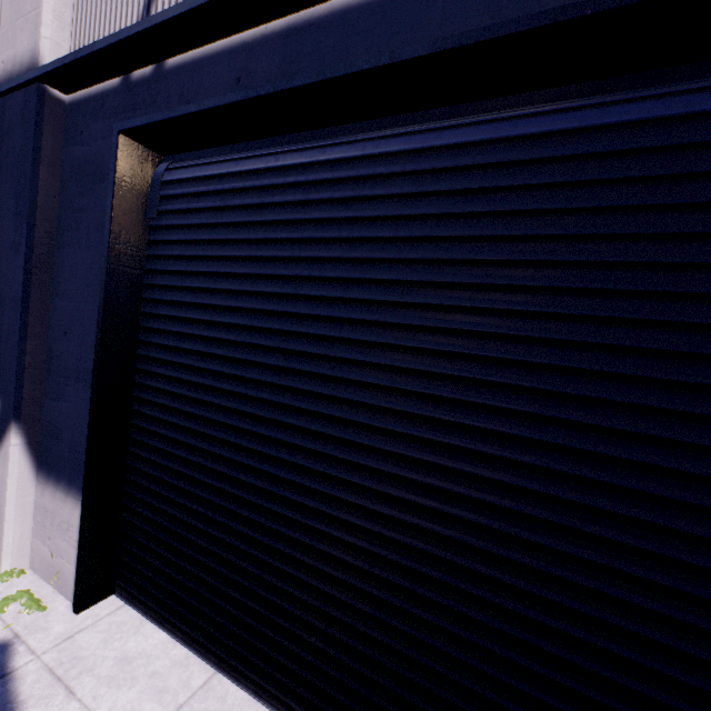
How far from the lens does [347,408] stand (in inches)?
95.4

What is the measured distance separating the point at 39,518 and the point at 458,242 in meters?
4.83

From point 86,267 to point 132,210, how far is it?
71 cm

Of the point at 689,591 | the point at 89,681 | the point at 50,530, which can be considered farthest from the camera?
the point at 50,530

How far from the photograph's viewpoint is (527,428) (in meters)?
1.93

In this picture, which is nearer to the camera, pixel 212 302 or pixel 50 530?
pixel 212 302

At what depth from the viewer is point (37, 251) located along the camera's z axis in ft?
11.5

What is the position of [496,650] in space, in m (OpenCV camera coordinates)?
(0.79, 1.65, 1.99)

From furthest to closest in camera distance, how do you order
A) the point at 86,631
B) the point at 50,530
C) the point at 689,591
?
1. the point at 50,530
2. the point at 86,631
3. the point at 689,591

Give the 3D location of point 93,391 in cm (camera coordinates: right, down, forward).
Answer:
(-235, 32, 319)

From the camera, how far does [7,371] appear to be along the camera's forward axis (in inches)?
142

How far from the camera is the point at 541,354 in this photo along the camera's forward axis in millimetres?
1901

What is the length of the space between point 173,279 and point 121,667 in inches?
127

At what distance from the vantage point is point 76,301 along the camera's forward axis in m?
3.42

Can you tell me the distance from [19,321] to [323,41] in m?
3.72

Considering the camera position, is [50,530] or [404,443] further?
[50,530]

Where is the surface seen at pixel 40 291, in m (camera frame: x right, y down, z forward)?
(-3.15, -0.64, 3.56)

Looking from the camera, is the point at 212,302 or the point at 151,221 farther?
the point at 151,221

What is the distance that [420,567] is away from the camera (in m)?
2.19

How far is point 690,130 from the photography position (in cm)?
164

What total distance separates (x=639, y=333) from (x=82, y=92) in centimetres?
495

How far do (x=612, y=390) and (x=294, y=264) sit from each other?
2103 mm

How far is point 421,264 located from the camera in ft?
7.22
